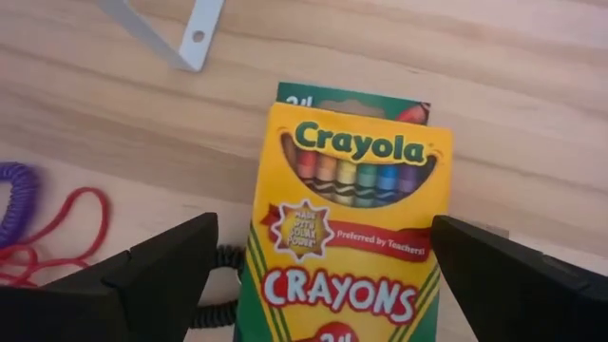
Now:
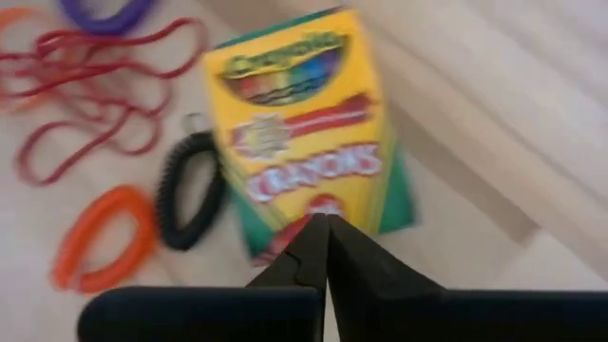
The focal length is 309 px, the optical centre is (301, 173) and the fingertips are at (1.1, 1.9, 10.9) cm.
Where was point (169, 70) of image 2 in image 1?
[82, 253]
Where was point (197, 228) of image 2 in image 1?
out of view
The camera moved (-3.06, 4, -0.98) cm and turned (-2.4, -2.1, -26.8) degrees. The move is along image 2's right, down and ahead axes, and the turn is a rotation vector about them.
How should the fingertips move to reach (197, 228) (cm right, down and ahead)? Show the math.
In image 1: out of view, so can't triangulate
Estimated depth: about 15.4 cm
Right of the camera = (x - centre x) * depth / focal length = (197 - 301) * 15.4 / 309 = -5.2 cm
Down from the camera = (y - centre y) * depth / focal length = (228 - 173) * 15.4 / 309 = 2.7 cm
Offset = (right, down, depth) - fingertips = (-5.2, 2.7, 15.4) - (1.1, 1.9, 10.9) = (-6.3, 0.8, 4.5) cm
Is that point where the fingertips would close? no
